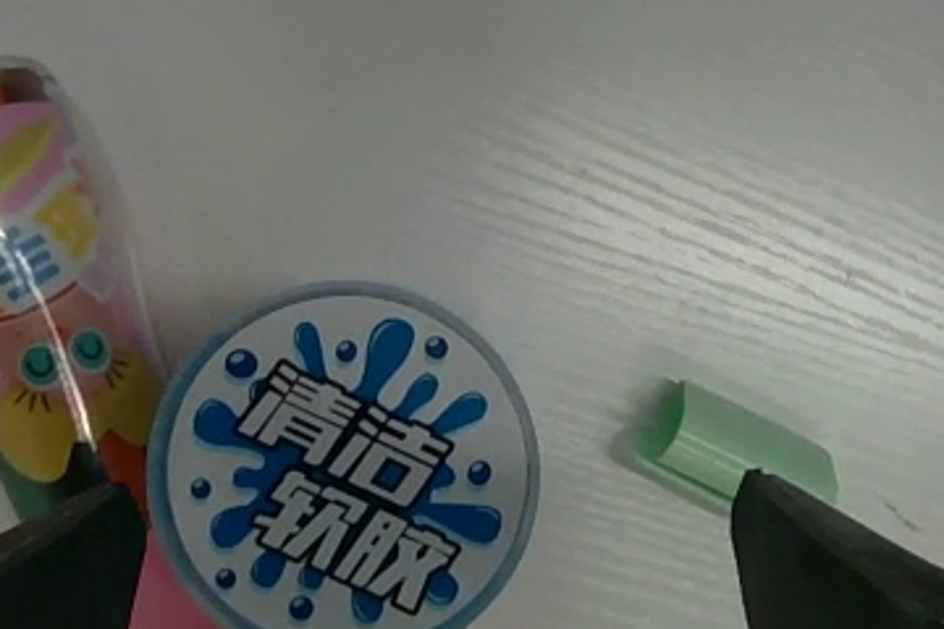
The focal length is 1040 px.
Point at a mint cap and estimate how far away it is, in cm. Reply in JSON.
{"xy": [727, 449], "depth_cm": 22.1}
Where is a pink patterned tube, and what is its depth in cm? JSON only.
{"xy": [22, 297], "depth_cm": 18.9}
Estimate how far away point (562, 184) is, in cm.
23.3
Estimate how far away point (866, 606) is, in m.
0.100
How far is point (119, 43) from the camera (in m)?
0.226
